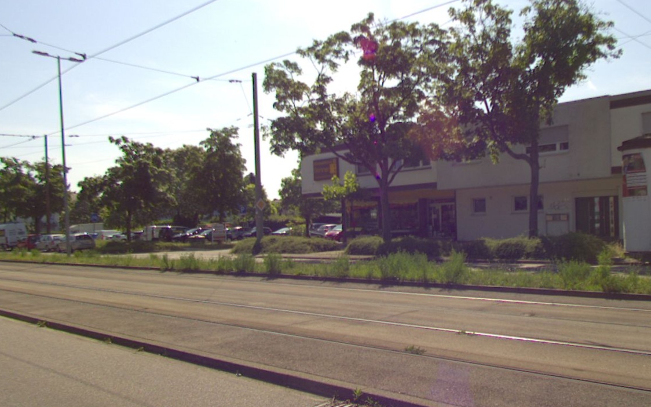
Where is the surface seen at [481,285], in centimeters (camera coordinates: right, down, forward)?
(333, 169, 1201)

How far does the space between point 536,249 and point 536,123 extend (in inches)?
184

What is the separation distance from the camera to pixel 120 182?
52366 millimetres

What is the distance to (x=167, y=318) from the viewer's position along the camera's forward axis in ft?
34.1

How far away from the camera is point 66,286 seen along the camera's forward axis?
18.0m

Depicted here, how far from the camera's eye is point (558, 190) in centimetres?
3010

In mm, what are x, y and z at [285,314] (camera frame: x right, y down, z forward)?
(-686, 1877, 10075)

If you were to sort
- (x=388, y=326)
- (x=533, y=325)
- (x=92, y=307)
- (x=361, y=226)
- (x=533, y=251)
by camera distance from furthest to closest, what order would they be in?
(x=361, y=226), (x=533, y=251), (x=92, y=307), (x=388, y=326), (x=533, y=325)

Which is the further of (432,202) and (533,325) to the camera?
(432,202)

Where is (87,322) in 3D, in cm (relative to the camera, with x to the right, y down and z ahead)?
(-399, 197, 1008)

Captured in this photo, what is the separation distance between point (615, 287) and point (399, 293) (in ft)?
14.6

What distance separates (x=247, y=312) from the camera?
1058cm

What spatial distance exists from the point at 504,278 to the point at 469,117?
10235 mm

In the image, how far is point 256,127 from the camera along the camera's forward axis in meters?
35.2

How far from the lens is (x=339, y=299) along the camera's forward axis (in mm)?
11976

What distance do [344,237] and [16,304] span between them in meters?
29.5

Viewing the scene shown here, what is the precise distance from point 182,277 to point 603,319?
14.1 metres

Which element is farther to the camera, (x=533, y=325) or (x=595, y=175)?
(x=595, y=175)

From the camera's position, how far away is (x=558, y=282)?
11284 mm

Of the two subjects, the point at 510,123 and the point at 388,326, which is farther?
the point at 510,123

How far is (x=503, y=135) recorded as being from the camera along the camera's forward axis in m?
22.2

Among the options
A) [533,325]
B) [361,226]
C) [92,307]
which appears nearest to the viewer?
[533,325]

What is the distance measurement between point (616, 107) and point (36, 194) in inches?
2153
